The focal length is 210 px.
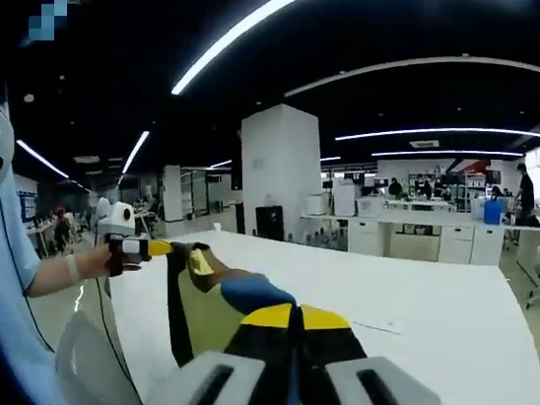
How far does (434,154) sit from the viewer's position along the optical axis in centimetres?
479.6

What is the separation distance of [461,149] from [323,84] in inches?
203.47

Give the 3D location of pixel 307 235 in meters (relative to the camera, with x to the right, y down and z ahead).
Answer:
(0.568, 0.492, 3.071)

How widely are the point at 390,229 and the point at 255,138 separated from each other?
255.1 cm

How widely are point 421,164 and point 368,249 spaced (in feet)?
15.284

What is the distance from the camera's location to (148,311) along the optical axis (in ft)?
1.807

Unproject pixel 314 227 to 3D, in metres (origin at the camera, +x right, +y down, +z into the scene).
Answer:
(0.686, 0.380, 3.126)

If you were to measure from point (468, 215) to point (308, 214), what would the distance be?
233.9 cm

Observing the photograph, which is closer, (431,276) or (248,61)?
(431,276)

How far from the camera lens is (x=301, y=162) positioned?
3.220m

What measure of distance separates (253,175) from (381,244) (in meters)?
2.201

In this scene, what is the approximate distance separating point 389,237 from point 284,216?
1564 mm

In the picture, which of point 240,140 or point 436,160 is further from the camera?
point 436,160

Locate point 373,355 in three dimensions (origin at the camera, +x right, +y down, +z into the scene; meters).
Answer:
(0.229, 0.356, 0.339)

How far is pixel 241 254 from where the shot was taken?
3.994 ft

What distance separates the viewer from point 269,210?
291.3 cm

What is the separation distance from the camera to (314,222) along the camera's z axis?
3121 millimetres

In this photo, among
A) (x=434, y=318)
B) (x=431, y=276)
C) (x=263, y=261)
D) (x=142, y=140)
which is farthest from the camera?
(x=142, y=140)

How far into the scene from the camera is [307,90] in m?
2.803

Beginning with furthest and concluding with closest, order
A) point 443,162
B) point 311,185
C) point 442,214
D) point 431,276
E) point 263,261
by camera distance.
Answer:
point 443,162, point 311,185, point 442,214, point 263,261, point 431,276

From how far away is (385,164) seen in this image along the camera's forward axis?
18.703ft

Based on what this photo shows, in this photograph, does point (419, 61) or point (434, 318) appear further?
point (419, 61)

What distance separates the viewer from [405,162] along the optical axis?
527.4 centimetres
